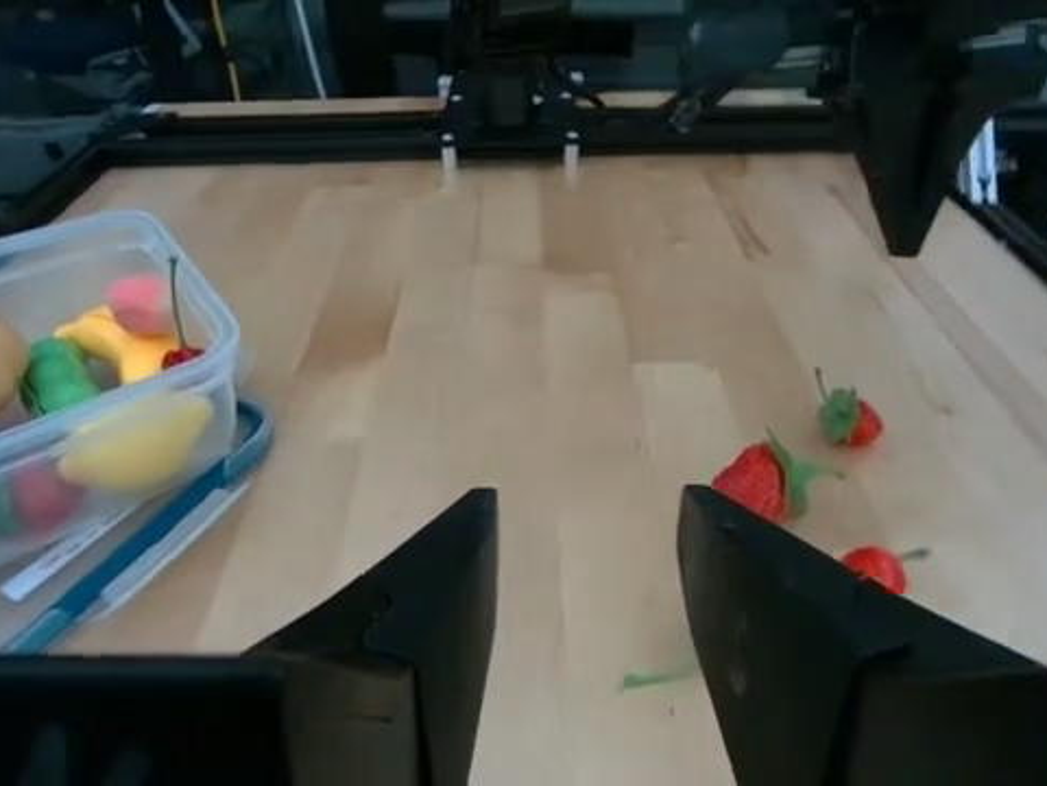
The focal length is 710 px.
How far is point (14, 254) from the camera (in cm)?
34.9
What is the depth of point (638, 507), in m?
0.312
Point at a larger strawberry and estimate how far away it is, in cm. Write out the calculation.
Position in the image: (764, 481)
Endpoints: (738, 457), (808, 502)
Span in the image = sqrt((808 - 738)**2 + (502 - 457)**2) = 83 px
Actual span ~ 3.5 cm
Distance = focal length * actual span / span in the image = 710 * 3.5 / 83 = 29.9 cm
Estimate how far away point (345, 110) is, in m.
0.704
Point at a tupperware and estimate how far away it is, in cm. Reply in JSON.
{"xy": [35, 276], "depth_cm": 35.4}
